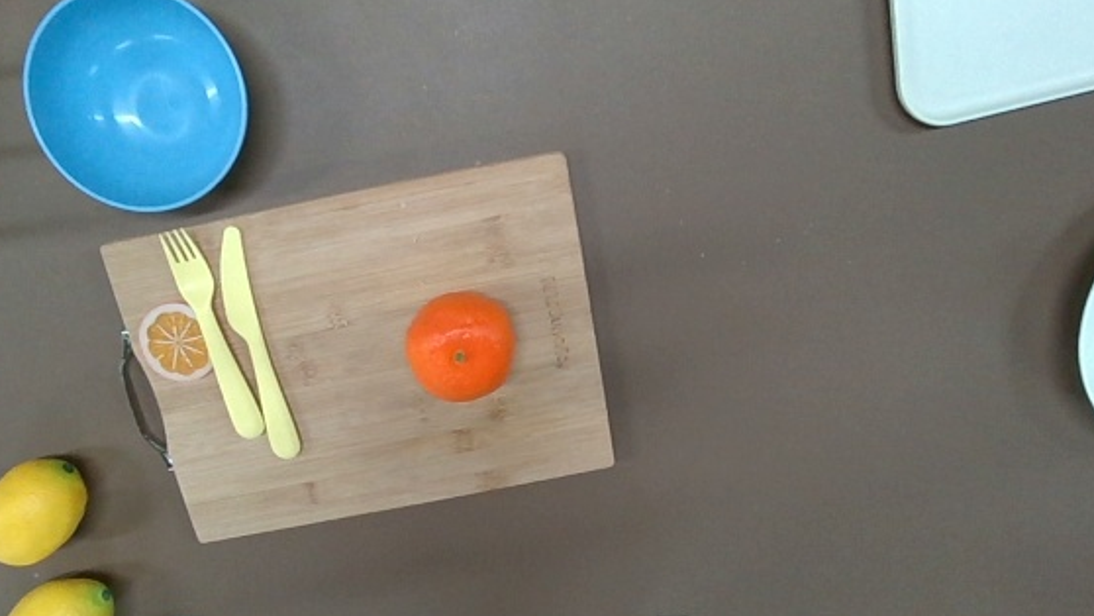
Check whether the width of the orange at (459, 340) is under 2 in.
No
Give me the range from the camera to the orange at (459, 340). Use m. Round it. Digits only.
0.49
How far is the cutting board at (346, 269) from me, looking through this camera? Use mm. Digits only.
534
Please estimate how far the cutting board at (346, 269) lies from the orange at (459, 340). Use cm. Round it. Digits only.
10
